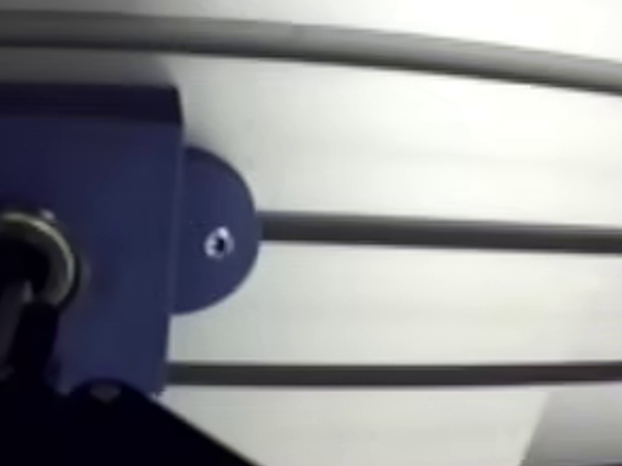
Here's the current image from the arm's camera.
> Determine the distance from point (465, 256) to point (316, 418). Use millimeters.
69 mm
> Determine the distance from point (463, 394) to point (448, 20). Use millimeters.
122 mm
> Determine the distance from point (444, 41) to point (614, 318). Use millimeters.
112 mm
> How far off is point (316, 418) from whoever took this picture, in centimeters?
25.2 cm
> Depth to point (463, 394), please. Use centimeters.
25.9 cm
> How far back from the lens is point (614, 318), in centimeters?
25.5 cm
